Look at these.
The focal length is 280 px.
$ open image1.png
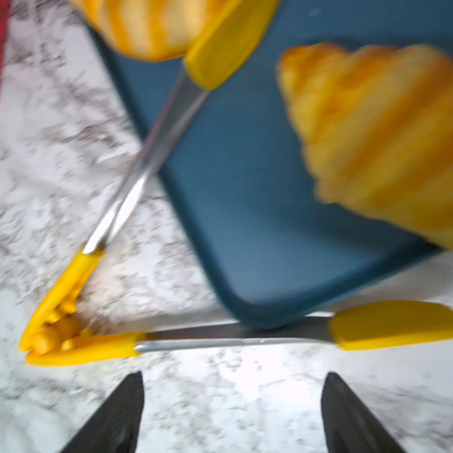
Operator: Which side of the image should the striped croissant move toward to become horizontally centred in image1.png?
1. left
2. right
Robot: 1. left
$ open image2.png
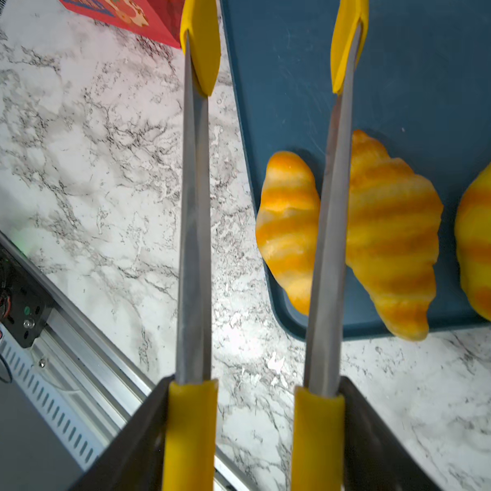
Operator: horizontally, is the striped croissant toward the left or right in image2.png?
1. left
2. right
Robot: 2. right
